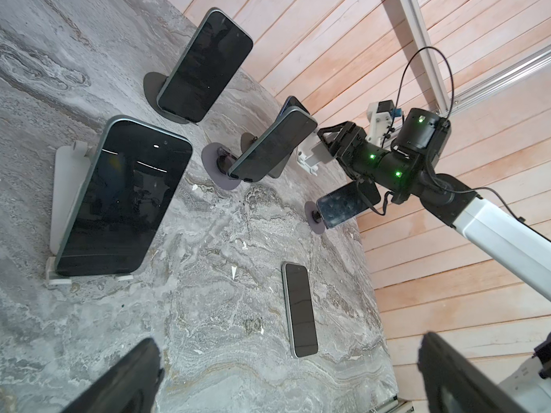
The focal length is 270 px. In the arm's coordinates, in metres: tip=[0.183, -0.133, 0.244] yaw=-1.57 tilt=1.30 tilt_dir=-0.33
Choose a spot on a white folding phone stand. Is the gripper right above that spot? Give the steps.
White folding phone stand: at (75, 155)
Where the gripper would land: (59, 397)
Error right in the image ~ -0.076 m, after correcting for the viewing angle (in raw pixels, the point is right of the landing spot)
Error up in the image ~ 0.191 m
Image right, in the arm's axes = (cos(yaw), sin(yaw)) = (cos(-1.57), sin(-1.57)) = (0.001, -1.000)
Image up, in the arm's axes = (-sin(yaw), cos(yaw)) = (1.000, 0.001)
Move = error right * image right + error up * image up = -0.076 * (0.001, -1.000) + 0.191 * (1.000, 0.001) = (0.191, 0.076) m
Goal = tip + move = (0.183, -0.133) + (0.191, 0.076) = (0.374, -0.057) m
Length of the move = sqrt(0.191**2 + 0.076**2) = 0.206 m
Lined up (within 0.02 m)? 0.206 >= 0.02, so no
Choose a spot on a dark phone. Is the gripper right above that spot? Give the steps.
Dark phone: at (300, 314)
Where the gripper would land: (59, 397)
Error right in the image ~ 0.308 m
Error up in the image ~ 0.127 m
Image right, in the arm's axes = (cos(yaw), sin(yaw)) = (cos(-1.57), sin(-1.57)) = (0.001, -1.000)
Image up, in the arm's axes = (-sin(yaw), cos(yaw)) = (1.000, 0.001)
Move = error right * image right + error up * image up = 0.308 * (0.001, -1.000) + 0.127 * (1.000, 0.001) = (0.127, -0.308) m
Goal = tip + move = (0.183, -0.133) + (0.127, -0.308) = (0.310, -0.441) m
Length of the move = sqrt(0.127**2 + (-0.308)**2) = 0.333 m
Lined up (within 0.02 m)? 0.333 >= 0.02, so no
